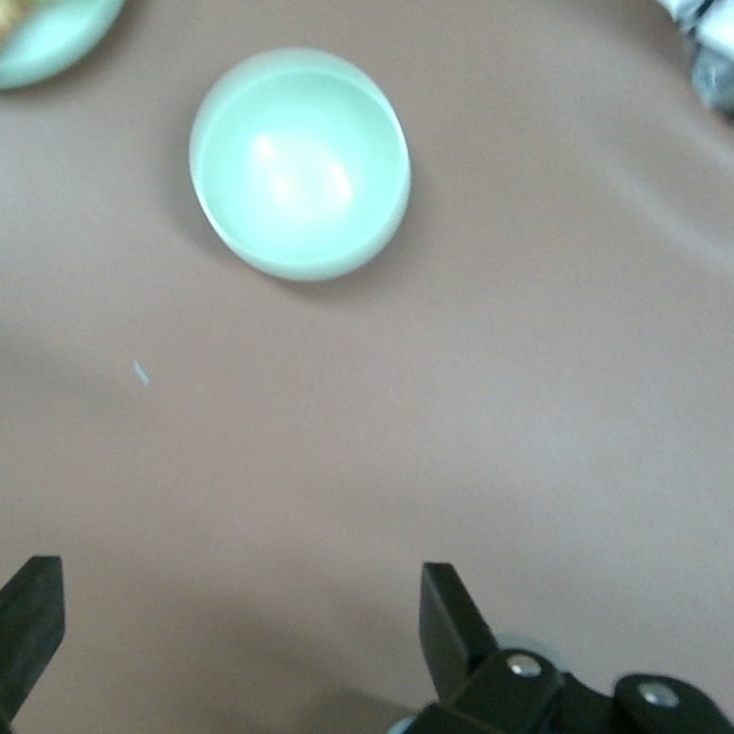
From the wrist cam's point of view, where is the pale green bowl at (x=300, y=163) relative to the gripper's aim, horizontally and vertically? right: 23 mm; up: 179 mm
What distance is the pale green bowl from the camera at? 424 mm
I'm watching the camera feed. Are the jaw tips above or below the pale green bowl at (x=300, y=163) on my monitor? below
